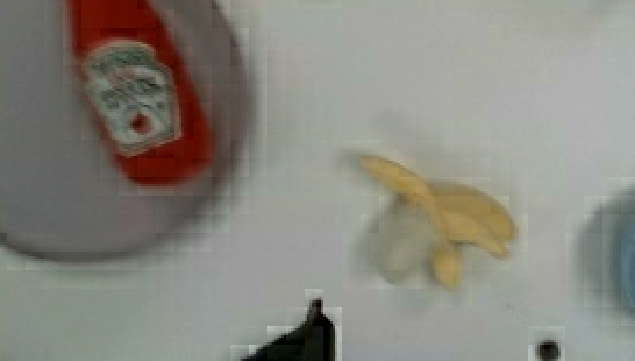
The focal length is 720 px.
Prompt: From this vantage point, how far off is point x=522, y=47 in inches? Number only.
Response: 21.6

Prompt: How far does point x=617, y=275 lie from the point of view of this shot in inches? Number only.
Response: 20.8

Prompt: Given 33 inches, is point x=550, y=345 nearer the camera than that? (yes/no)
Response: yes

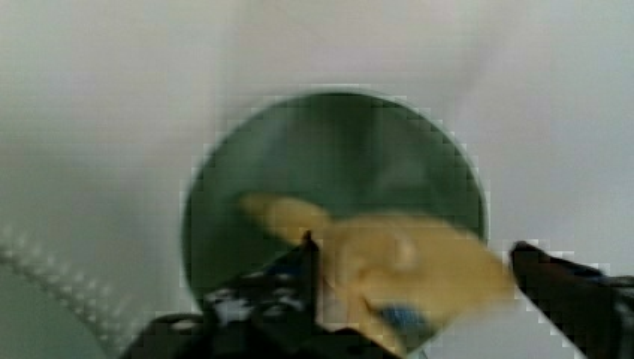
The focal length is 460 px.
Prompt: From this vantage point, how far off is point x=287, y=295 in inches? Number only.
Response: 4.5

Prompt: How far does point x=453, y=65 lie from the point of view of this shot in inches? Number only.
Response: 9.5

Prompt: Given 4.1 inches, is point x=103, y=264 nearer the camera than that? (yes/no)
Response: no

